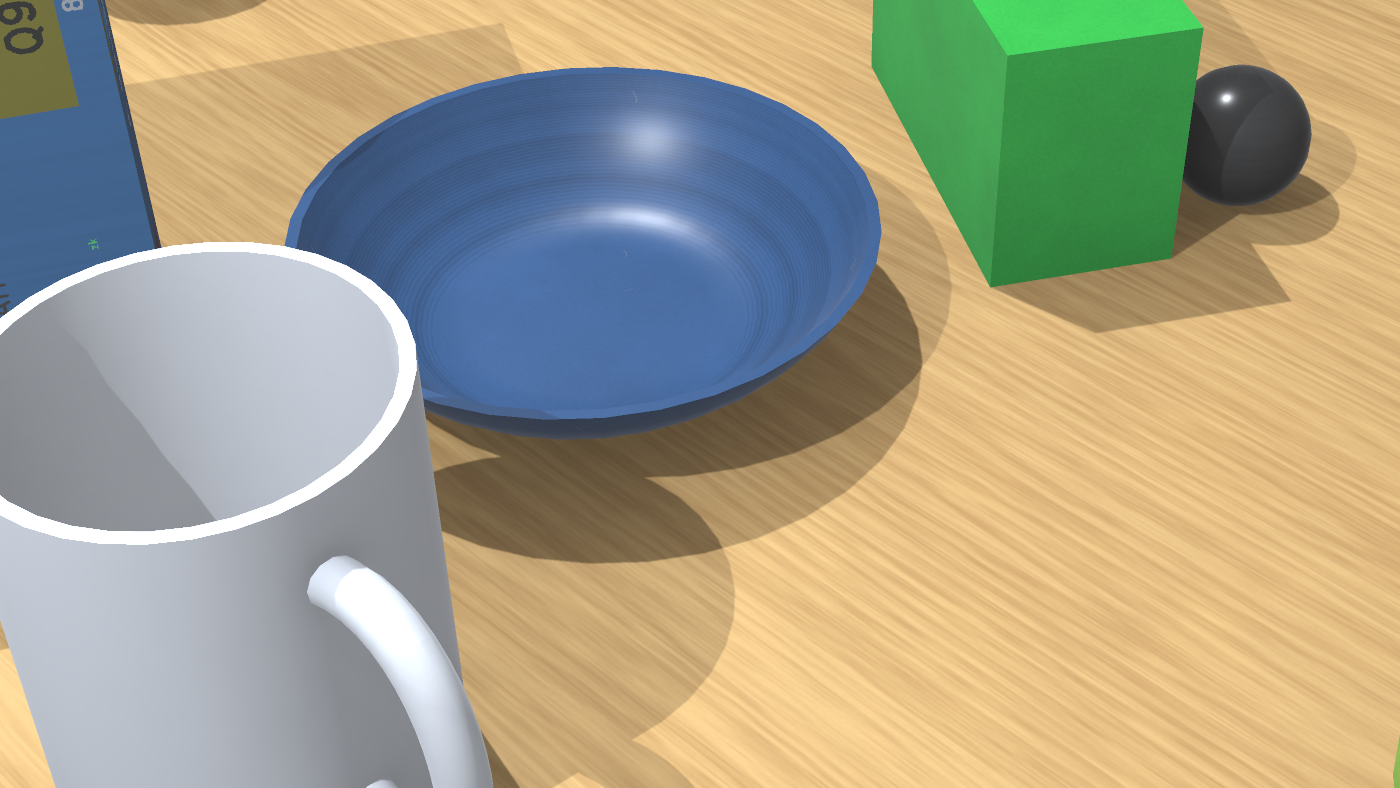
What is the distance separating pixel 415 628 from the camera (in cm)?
35.4

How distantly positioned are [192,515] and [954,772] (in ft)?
0.535

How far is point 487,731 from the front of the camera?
45.1cm

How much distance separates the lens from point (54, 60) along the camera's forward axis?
1.524 feet

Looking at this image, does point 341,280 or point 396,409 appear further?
point 341,280

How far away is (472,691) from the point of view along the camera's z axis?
1.507 feet

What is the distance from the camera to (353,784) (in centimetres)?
39.9

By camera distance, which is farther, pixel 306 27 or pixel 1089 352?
pixel 306 27

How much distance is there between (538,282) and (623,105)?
0.189 feet

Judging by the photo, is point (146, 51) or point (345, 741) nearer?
point (345, 741)

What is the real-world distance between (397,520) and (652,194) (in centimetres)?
21.9

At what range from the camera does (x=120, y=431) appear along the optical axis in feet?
1.395

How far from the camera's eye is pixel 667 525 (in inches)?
19.55

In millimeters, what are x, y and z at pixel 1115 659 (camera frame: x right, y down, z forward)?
(88, 56, 462)

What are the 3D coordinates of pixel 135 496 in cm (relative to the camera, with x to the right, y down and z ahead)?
(-11.2, 2.0, 43.6)

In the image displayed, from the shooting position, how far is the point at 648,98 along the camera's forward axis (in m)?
0.583

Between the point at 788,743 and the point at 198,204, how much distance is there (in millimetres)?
250
